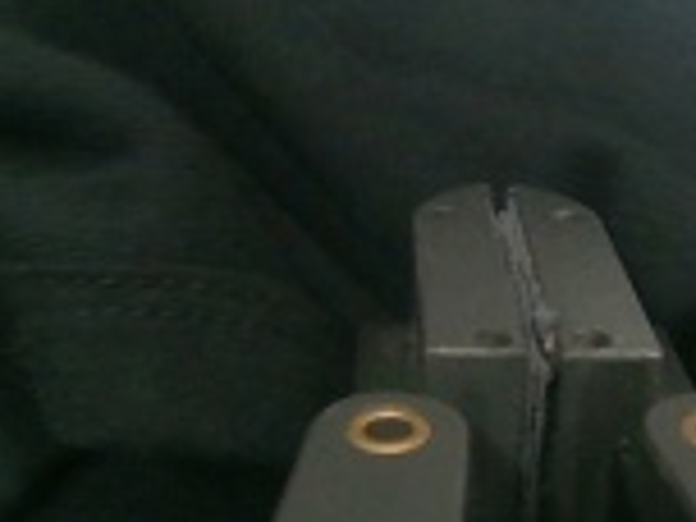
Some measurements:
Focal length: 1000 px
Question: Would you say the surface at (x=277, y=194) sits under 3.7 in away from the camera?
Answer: no

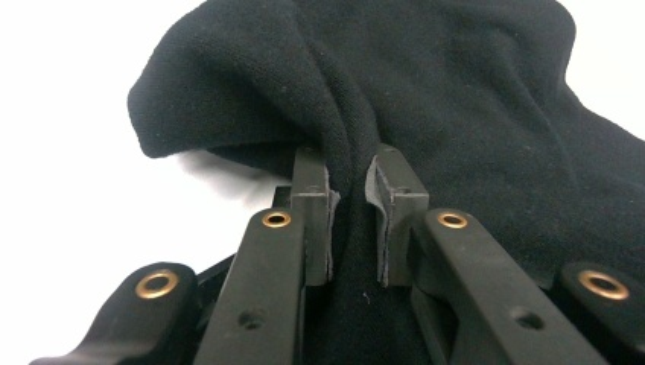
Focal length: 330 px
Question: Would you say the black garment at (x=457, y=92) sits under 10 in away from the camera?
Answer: yes

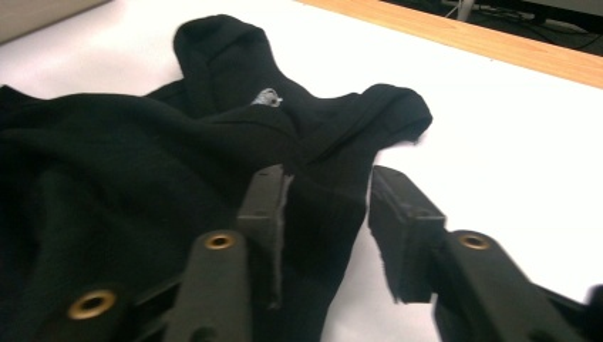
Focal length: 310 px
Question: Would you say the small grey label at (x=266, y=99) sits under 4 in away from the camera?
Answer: no

